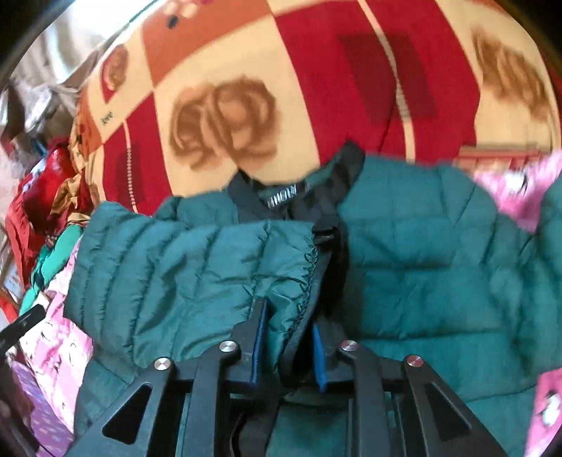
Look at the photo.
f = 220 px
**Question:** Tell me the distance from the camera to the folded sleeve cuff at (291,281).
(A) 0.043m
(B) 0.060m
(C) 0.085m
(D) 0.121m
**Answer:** (D) 0.121m

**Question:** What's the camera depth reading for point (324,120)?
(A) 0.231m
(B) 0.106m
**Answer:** (A) 0.231m

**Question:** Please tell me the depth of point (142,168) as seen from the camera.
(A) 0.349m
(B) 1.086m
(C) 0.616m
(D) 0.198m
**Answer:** (A) 0.349m

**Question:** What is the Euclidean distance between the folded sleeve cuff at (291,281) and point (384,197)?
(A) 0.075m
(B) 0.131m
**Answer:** (B) 0.131m

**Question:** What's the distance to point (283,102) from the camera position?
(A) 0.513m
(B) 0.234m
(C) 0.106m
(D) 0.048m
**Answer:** (B) 0.234m

